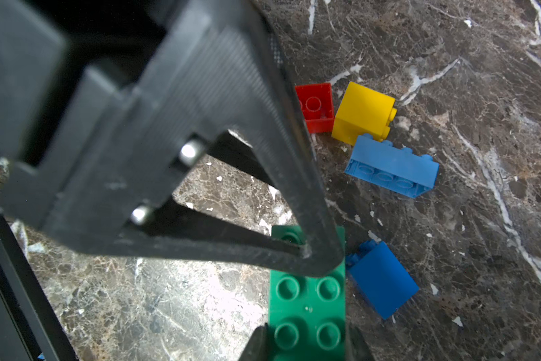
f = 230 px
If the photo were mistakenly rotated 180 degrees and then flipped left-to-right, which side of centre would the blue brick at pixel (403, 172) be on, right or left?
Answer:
right
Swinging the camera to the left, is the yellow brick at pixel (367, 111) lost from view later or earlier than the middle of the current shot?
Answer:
earlier
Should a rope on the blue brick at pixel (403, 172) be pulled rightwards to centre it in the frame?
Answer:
no
